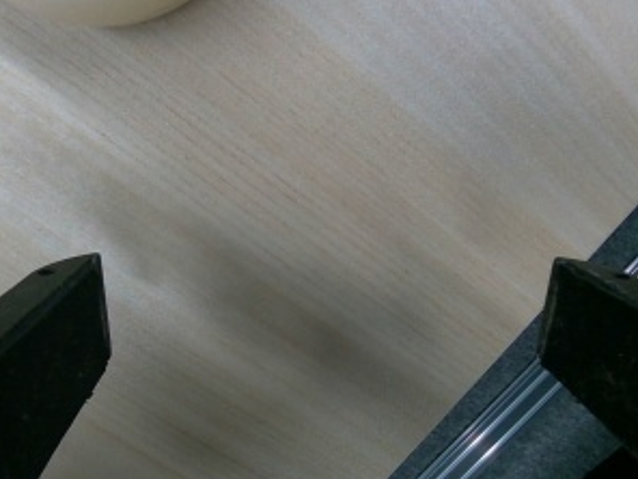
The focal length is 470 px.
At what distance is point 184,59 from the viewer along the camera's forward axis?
0.11m

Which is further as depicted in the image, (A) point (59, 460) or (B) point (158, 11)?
(A) point (59, 460)

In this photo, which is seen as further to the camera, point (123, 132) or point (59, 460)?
point (59, 460)

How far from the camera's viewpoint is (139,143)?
4.32 inches

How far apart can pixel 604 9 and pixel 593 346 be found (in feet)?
0.28

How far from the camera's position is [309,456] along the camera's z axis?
0.14m

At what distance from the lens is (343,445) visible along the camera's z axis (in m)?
0.14

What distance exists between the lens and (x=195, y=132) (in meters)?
0.11

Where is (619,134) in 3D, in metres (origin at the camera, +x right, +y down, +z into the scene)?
(0.077, -0.027, 0.128)

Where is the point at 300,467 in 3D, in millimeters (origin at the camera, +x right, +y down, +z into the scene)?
(-6, 69, 142)

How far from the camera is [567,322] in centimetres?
8.7

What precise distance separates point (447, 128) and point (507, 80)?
18 millimetres

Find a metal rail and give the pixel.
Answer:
(522, 406)

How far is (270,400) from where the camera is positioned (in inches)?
5.28

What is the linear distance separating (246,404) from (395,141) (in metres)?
0.08

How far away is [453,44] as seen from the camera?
115mm

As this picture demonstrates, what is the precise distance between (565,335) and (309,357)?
0.07 metres

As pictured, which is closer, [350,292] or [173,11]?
[173,11]
